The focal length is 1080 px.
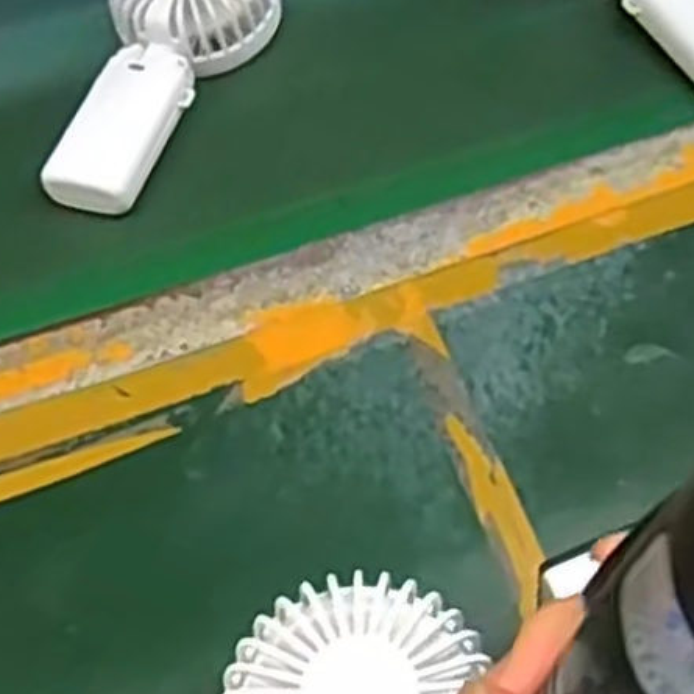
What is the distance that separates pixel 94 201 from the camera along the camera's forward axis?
1.720ft

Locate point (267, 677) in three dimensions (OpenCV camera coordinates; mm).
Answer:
(-24, 100, 333)

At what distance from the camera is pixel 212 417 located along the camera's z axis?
45.6 centimetres

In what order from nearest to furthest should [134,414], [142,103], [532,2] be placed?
[134,414] < [142,103] < [532,2]

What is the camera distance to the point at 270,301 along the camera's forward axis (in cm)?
48.7

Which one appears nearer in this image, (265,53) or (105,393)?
(105,393)

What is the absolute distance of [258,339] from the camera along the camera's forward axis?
1.562 ft

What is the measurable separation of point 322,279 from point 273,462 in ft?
0.308

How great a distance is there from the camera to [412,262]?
0.491 m

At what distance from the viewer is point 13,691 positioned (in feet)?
1.309

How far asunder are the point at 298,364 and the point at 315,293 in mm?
38

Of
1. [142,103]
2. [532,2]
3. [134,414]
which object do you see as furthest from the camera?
[532,2]

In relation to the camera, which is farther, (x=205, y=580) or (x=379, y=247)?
(x=379, y=247)

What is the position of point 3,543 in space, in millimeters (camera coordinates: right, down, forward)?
(-133, 76, 434)

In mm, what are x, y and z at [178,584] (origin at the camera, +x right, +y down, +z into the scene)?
(-63, 89, 414)

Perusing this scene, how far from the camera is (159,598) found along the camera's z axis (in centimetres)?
41.1

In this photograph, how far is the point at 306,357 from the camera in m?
0.466

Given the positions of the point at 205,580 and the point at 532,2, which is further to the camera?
the point at 532,2

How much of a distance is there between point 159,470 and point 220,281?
97mm

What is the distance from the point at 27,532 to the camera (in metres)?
0.435

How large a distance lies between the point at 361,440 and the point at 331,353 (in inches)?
1.77

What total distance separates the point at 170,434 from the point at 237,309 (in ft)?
0.218

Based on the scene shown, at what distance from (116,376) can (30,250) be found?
0.118 metres
